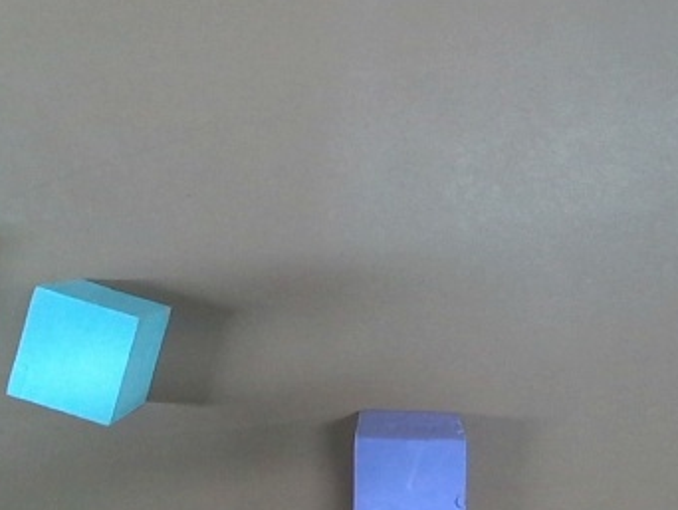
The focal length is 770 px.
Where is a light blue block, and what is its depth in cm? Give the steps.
Location: (92, 342)
Opposite edges: (22, 331), (153, 369)
Size in the image = √((153 − 22)² + (369 − 331)²) = 136 px
Physical size ≈ 7.4 cm
Distance = focal length × physical size ÷ size in the image = 770 × 7.4 ÷ 136 = 41.9 cm
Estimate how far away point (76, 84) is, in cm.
46.5
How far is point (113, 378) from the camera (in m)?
0.407
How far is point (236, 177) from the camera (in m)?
0.464
